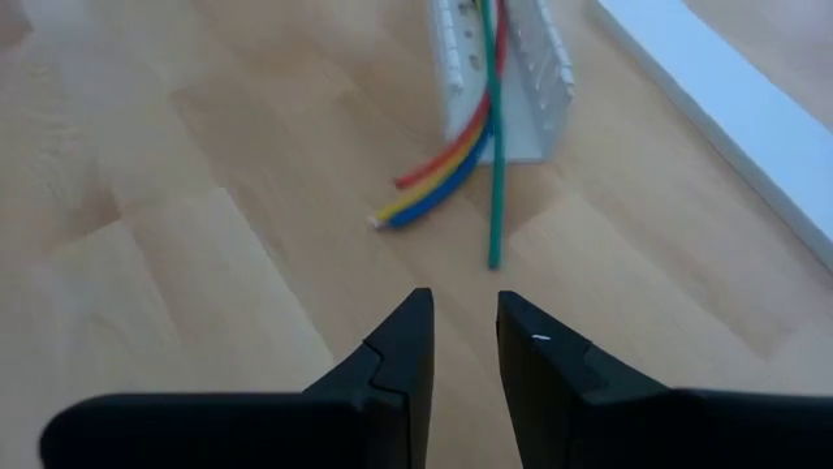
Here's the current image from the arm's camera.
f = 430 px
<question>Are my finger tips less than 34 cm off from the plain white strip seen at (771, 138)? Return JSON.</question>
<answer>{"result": true}</answer>
